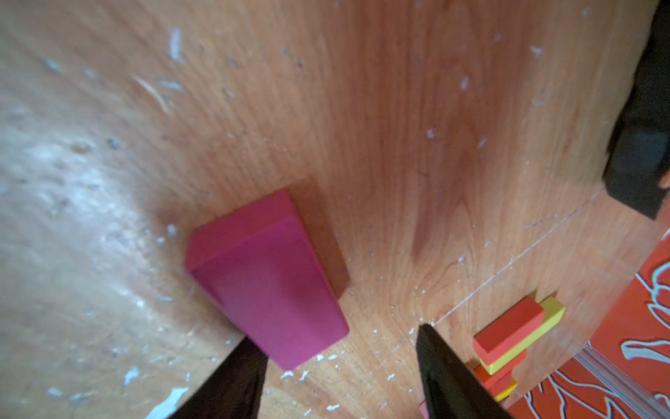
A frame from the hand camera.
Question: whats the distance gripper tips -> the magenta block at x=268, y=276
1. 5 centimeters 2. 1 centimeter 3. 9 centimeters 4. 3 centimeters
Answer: 1

